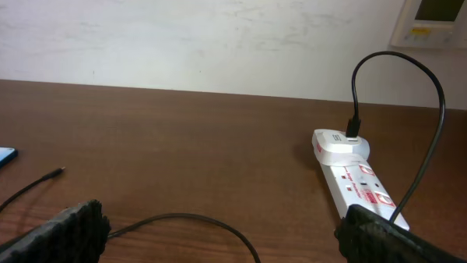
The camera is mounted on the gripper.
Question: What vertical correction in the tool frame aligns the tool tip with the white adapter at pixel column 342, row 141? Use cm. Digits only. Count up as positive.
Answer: -10.1

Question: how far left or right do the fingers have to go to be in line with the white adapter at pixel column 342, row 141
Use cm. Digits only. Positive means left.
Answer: -16.3

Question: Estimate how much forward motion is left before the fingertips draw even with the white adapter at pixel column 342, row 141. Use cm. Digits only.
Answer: 23.8

